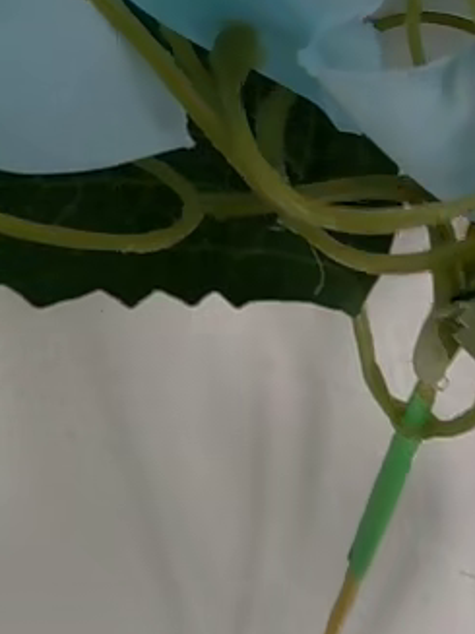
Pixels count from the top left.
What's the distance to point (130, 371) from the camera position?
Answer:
152 mm
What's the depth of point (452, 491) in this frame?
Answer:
154 mm
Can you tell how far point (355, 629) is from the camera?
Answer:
170 mm
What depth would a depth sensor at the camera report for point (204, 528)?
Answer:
165 mm
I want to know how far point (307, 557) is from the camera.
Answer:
164 mm
